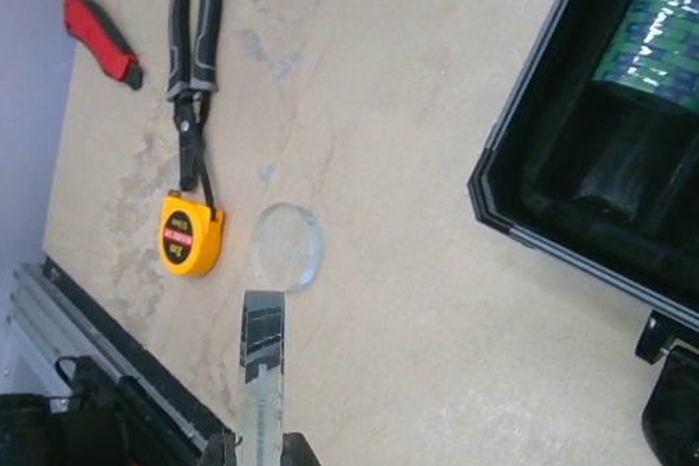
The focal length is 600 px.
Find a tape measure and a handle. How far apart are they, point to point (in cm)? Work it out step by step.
Tape measure: at (192, 221), depth ≈ 43.5 cm
Handle: at (204, 83), depth ≈ 44.4 cm
Difference in the image plane ≈ 10.3 cm
Depth difference = 44.4 − 43.5 = 0.9 cm
Distance = √(difference in the image plane² + depth difference²) = √(10.3² + 0.9²) = 10.3 cm
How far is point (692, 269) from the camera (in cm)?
19.7
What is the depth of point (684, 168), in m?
0.21
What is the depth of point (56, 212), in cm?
66.2
